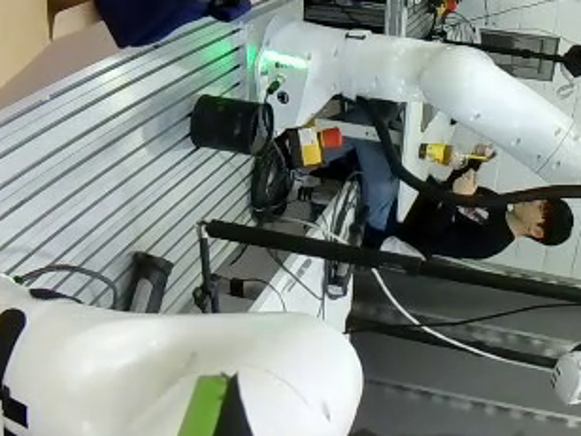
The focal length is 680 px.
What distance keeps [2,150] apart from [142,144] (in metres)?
0.257

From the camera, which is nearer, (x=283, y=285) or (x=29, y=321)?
(x=29, y=321)

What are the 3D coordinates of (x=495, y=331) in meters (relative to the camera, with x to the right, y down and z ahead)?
(1.111, 0.628, 3.607)

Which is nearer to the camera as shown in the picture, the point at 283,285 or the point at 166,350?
the point at 166,350

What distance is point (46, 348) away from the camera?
16.02 inches

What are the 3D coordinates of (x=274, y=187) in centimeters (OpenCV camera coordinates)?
(-3.0, -5.5, 125.1)

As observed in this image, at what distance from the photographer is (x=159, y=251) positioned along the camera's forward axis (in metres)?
0.961

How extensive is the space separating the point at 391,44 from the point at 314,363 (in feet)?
2.582

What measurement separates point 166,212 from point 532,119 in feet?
1.757

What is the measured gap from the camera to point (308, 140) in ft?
4.077

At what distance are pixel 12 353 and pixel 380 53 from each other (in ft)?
2.675

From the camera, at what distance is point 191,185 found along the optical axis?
102.0 cm

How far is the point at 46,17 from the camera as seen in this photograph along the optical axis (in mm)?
343

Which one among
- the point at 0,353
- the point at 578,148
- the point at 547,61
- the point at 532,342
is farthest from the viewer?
the point at 532,342

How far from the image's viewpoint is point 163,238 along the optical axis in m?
0.967

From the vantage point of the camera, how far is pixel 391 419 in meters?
3.242

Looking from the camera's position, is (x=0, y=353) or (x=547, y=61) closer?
(x=0, y=353)

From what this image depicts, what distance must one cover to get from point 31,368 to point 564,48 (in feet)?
8.470

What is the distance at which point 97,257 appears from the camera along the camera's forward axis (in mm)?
822

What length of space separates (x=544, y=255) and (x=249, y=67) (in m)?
3.179

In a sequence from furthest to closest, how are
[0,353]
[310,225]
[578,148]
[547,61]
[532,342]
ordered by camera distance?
[532,342], [547,61], [310,225], [578,148], [0,353]

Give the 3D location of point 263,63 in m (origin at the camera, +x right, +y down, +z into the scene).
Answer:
(-0.049, -0.253, 1.110)

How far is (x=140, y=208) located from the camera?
0.898 meters
